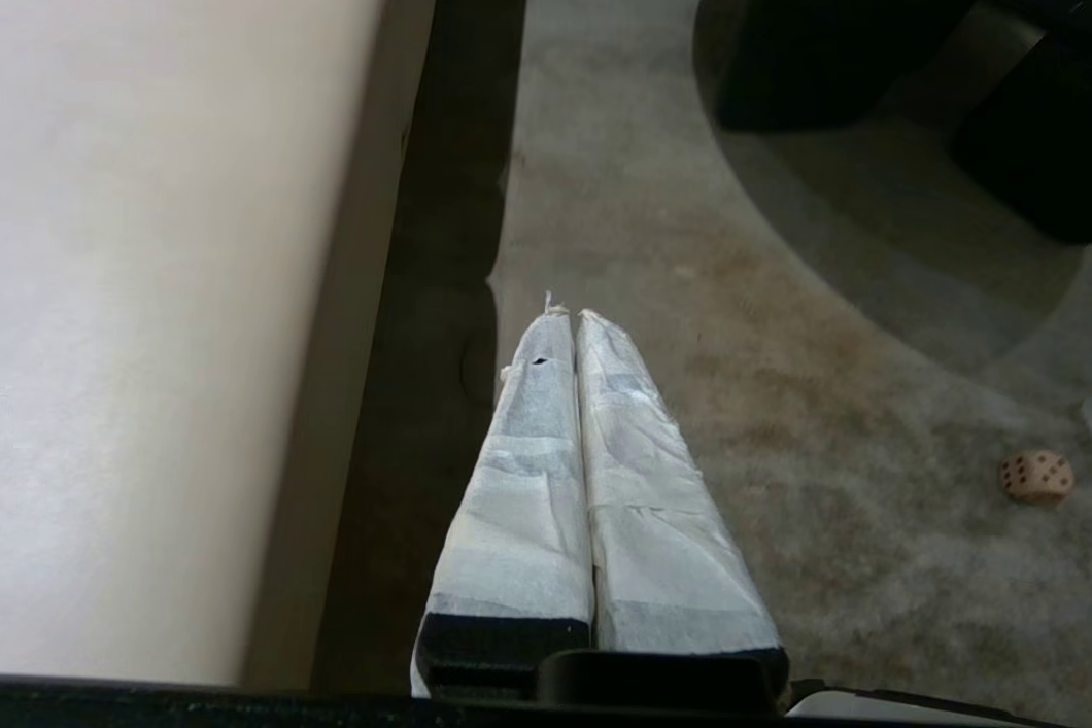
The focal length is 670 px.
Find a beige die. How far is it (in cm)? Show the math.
Pixel: (1036, 477)
Edges: (1036, 449), (1036, 504)
Span in pixels = 504 - 449 = 55 px
Physical span ~ 6.2 cm
Depth = focal length * physical span / span in pixels = 670 * 6.2 / 55 = 75.5 cm
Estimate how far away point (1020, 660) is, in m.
0.699
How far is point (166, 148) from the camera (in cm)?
32.5
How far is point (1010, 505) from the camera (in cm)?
77.3
